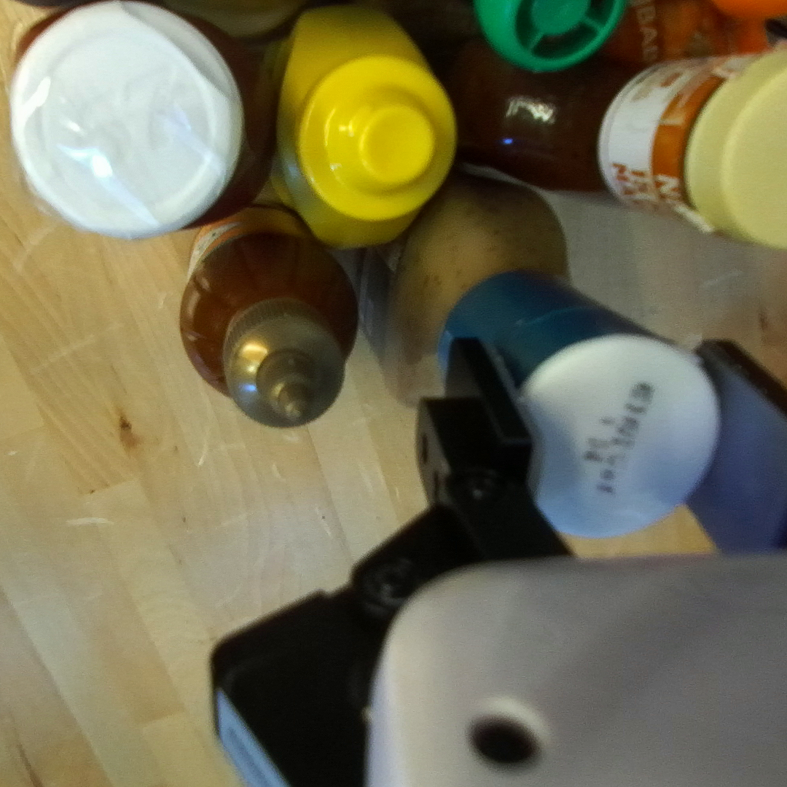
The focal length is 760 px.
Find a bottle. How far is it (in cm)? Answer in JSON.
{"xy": [269, 312], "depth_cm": 19.9}
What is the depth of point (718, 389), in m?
0.149
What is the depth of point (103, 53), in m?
0.168
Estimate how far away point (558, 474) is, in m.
0.151
